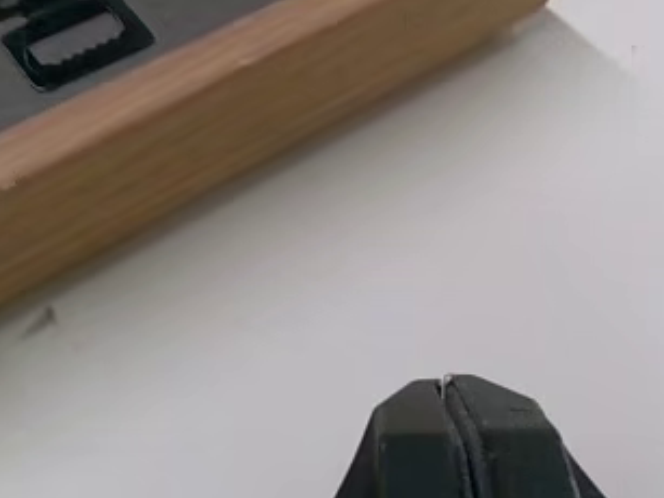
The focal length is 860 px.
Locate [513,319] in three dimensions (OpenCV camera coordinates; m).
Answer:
(0.027, 0.010, 0.124)

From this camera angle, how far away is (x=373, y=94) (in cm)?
14.9

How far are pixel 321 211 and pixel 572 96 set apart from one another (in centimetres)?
5.1

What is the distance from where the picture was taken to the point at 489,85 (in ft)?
0.51

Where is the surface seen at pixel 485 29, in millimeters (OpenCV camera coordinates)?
(28, -39, 157)

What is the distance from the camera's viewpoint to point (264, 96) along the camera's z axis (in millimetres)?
135

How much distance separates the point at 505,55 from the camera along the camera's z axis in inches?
6.27

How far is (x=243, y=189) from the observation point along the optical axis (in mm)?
140

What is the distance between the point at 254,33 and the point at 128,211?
33 millimetres

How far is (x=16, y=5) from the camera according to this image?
0.476ft

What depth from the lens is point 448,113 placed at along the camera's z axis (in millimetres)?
151

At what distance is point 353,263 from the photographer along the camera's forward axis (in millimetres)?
132

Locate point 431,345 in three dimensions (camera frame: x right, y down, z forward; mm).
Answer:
(14, 14, 123)

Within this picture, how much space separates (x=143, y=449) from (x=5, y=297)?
0.03 m

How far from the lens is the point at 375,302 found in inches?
5.01

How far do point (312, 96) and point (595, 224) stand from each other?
5.0 cm

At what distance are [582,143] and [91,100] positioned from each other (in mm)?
79

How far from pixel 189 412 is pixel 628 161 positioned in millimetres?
82
